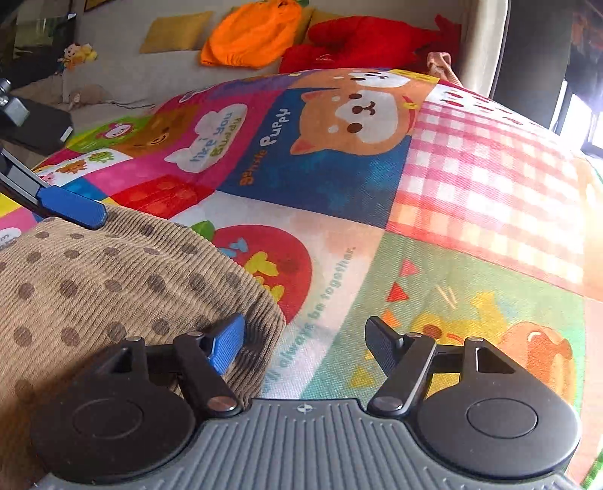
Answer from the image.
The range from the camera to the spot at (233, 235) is 251 mm.
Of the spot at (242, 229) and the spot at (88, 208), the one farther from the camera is the spot at (242, 229).
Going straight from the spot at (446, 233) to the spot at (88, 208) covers 271 mm.
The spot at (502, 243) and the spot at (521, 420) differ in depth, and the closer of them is the spot at (521, 420).
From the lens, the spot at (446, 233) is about 214 mm away.
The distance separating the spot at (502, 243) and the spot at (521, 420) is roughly 203 mm.
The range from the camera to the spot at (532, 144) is 211 mm.
